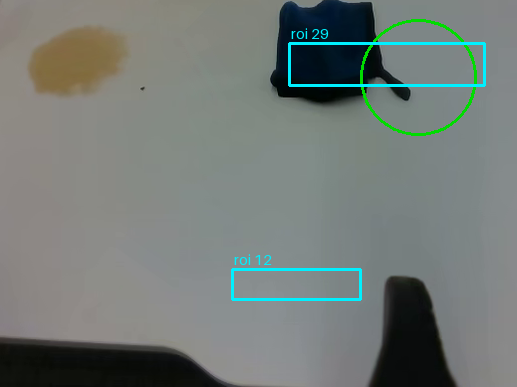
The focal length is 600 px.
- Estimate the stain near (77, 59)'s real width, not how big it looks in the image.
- 9.7 cm.
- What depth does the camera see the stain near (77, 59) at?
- 61.6 cm.
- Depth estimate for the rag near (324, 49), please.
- 58.5 cm.
